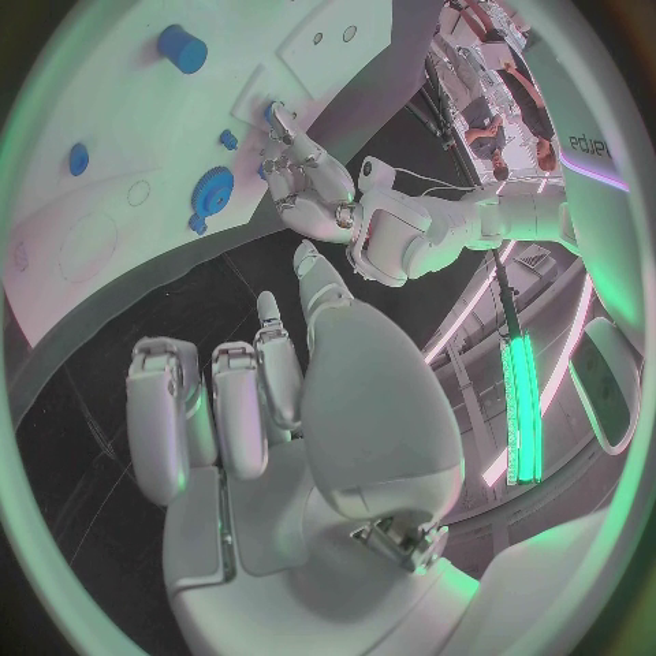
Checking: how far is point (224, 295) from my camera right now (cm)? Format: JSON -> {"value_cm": 77.2}
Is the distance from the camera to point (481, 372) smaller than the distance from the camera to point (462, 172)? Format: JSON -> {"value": false}
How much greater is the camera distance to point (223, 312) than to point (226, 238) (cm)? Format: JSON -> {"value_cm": 42.5}
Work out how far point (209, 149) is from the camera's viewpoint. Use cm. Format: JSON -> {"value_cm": 14.0}
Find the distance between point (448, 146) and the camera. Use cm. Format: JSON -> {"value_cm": 45.5}
